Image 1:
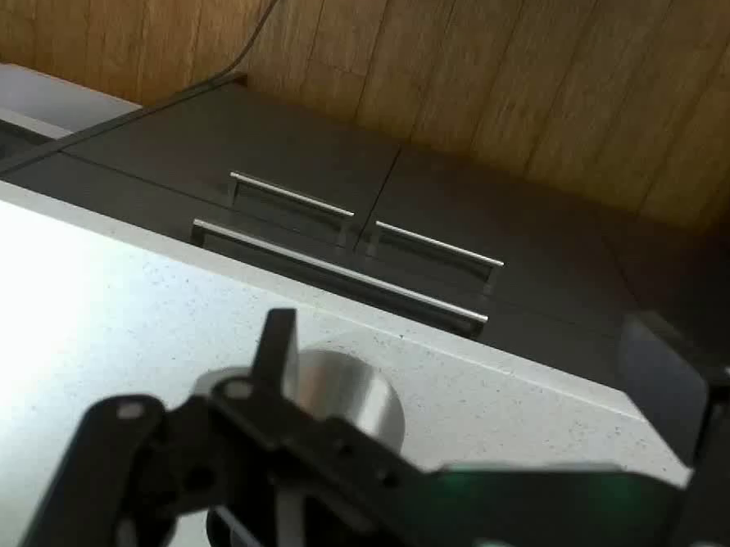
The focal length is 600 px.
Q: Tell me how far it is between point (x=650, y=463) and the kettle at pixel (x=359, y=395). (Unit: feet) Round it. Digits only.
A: 1
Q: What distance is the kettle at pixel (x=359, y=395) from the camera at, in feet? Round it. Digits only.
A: 2
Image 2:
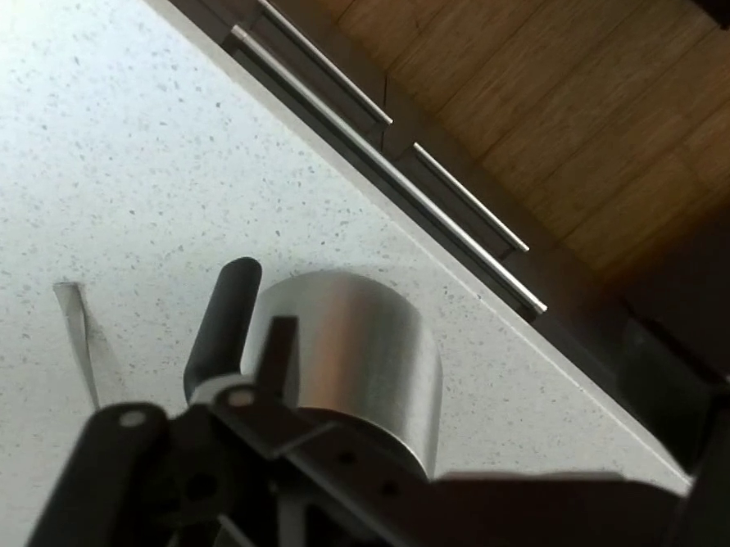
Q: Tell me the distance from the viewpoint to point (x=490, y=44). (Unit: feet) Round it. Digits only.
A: 4
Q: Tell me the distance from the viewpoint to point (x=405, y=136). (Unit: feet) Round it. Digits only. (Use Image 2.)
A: 2
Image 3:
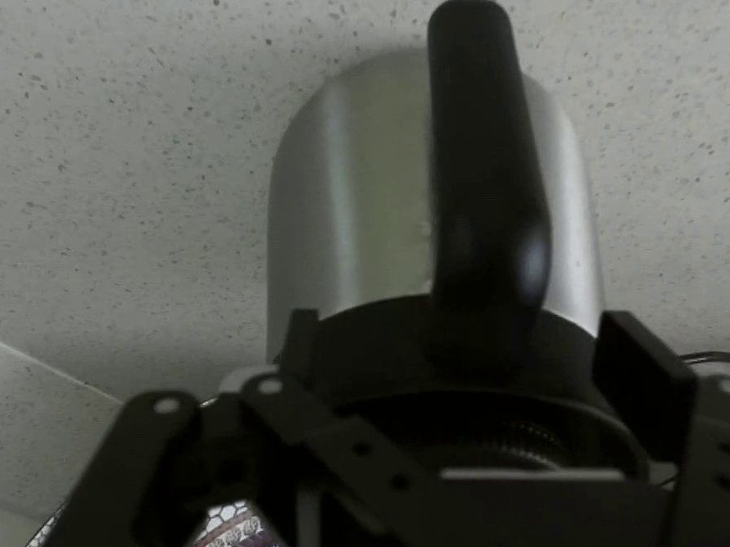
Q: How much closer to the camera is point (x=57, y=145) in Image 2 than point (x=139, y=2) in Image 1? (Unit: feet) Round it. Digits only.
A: 3
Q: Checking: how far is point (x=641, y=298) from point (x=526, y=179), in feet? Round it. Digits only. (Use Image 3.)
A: 1
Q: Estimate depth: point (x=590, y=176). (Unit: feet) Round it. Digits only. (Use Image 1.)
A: 4
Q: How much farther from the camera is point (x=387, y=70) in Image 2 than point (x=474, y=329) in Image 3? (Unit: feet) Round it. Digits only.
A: 3
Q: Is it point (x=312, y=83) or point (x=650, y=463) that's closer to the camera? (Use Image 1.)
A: point (x=650, y=463)
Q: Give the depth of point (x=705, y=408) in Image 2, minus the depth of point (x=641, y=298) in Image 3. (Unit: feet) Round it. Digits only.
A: -1
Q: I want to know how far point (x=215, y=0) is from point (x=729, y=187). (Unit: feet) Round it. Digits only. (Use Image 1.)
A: 4
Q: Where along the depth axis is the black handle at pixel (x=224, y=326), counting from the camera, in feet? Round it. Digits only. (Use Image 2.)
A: 1
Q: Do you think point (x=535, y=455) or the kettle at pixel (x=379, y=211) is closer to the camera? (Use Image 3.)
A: point (x=535, y=455)
